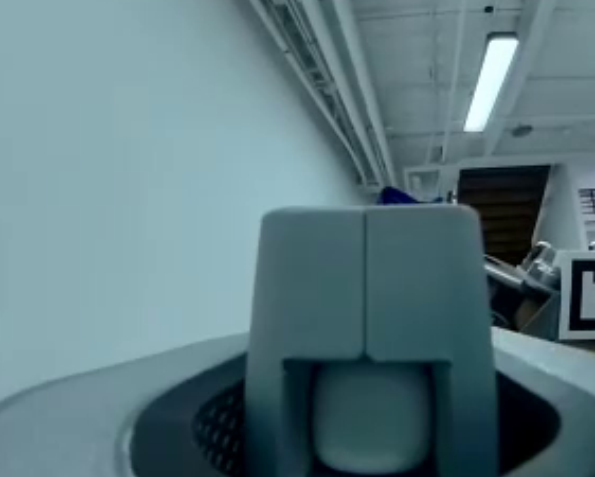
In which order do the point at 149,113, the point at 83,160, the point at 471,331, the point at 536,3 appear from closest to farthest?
the point at 471,331, the point at 83,160, the point at 149,113, the point at 536,3

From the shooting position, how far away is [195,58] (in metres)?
1.192

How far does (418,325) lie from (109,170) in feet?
3.421

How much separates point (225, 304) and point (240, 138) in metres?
0.781

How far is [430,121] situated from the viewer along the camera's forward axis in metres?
2.941

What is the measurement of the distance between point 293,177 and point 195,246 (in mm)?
1029

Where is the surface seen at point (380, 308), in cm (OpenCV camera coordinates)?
(1.8, 1.6, 7.2)

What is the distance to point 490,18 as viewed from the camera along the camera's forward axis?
4.982 feet

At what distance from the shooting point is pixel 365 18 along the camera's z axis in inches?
69.01

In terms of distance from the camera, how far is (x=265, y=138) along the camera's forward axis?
5.917 feet

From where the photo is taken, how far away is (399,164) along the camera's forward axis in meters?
3.619

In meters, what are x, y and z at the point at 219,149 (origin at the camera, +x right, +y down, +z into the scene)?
(-0.357, -0.384, 1.409)

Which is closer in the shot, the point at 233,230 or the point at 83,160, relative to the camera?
the point at 83,160

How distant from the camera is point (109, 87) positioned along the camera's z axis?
86.2 cm

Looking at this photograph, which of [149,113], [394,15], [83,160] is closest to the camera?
[83,160]

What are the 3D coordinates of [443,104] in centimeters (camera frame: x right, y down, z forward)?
(135.7, -124.6, 261.4)

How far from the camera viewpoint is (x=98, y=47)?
0.793 metres

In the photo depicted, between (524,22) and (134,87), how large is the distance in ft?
7.210

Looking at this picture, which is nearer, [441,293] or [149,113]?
[441,293]

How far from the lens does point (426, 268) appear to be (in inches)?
2.75

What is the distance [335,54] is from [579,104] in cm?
262.8

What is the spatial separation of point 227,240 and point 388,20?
1709 mm
